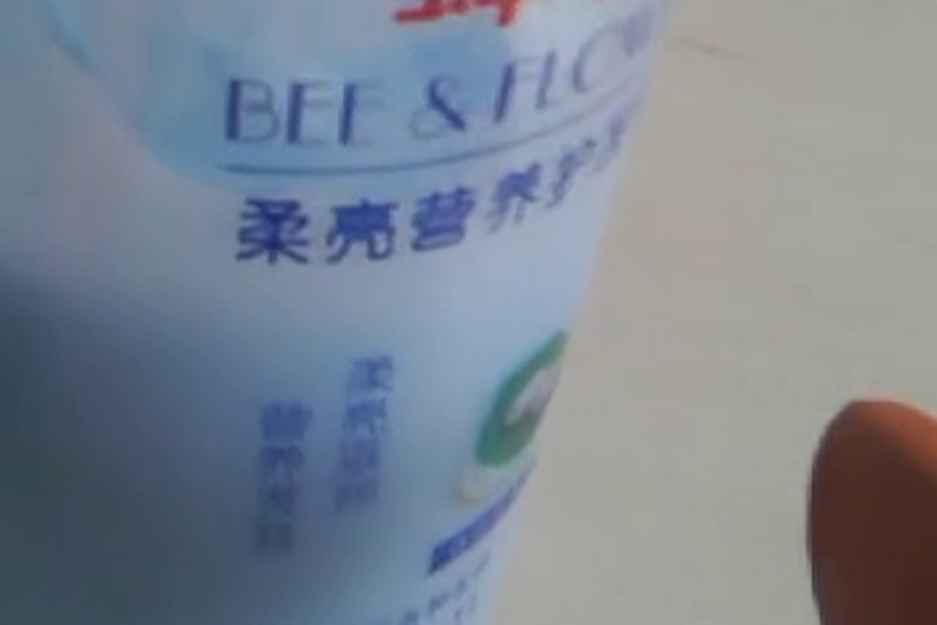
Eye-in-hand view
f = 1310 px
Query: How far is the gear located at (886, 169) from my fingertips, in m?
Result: I can't tell, because I don't see any gear.
